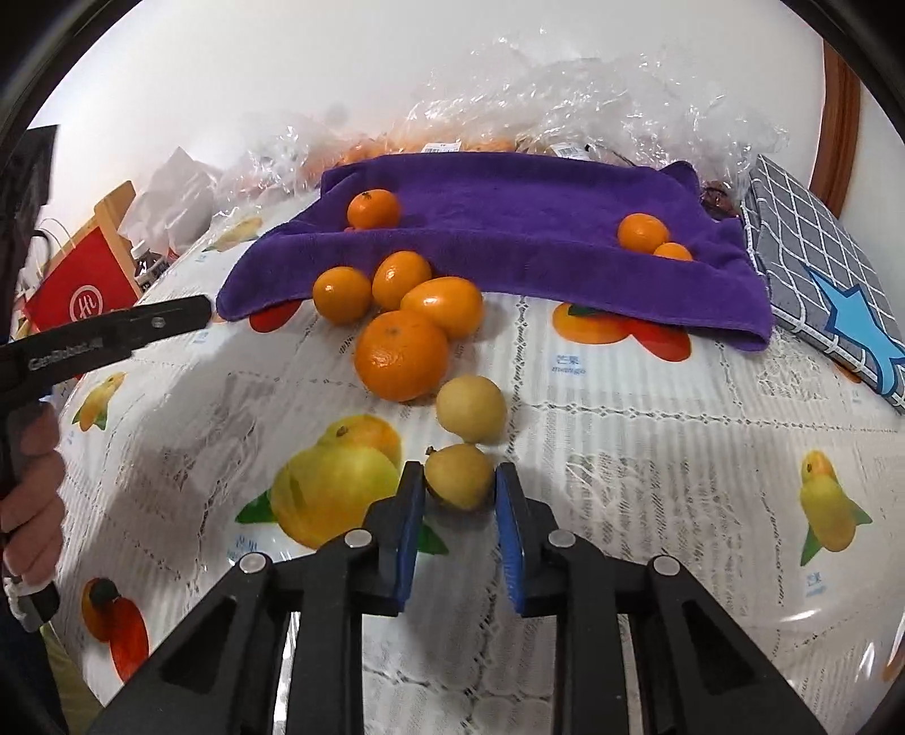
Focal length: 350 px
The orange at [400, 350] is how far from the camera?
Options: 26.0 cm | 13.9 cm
13.9 cm
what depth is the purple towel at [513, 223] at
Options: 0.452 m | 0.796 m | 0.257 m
0.257 m
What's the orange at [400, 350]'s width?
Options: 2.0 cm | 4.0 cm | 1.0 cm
4.0 cm
